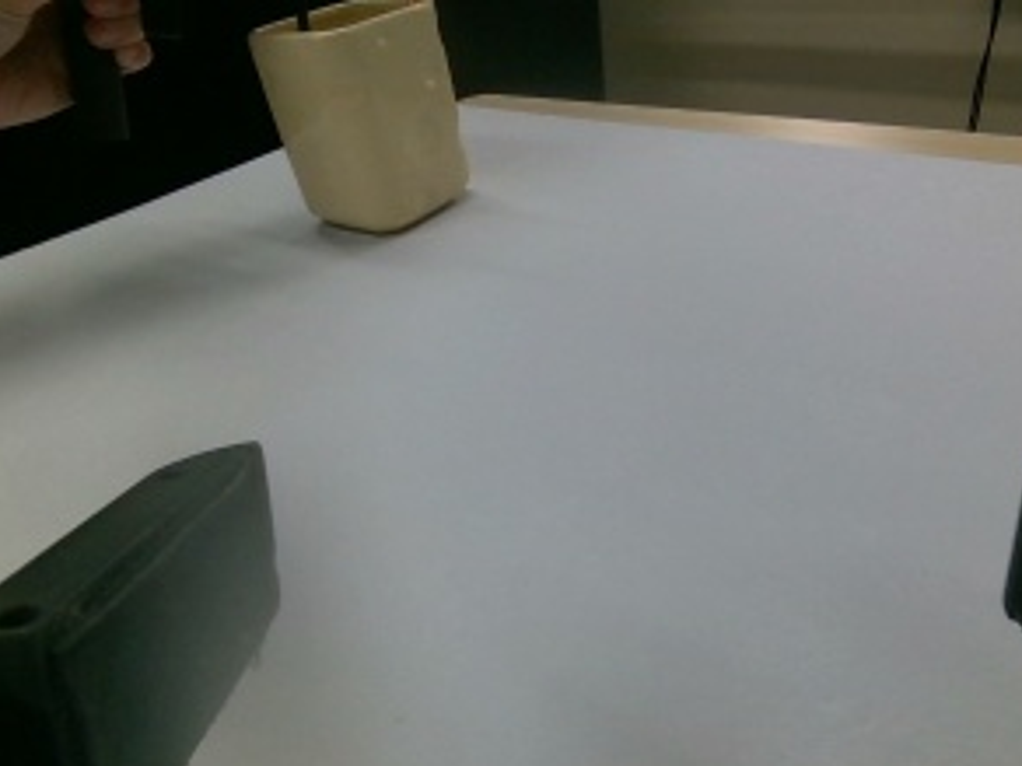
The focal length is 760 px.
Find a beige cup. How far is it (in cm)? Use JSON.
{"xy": [355, 78], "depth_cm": 38.4}
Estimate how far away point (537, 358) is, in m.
0.31
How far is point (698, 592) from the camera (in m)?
0.20
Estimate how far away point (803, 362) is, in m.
0.28
